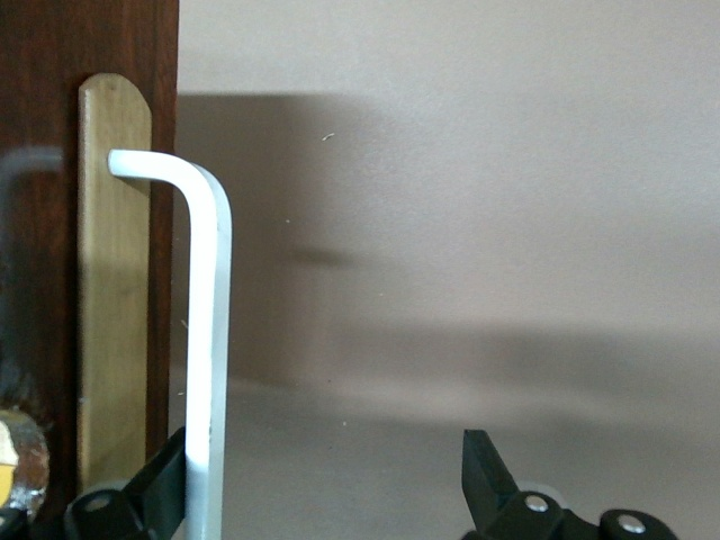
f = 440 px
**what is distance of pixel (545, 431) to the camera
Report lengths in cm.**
25.4 centimeters

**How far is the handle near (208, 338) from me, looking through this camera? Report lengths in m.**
0.118 meters

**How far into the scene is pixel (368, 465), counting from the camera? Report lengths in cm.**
27.3 centimeters

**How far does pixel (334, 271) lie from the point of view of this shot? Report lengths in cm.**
26.5 centimeters

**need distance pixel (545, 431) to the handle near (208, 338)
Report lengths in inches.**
8.4 inches

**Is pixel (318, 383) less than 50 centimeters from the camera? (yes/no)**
yes

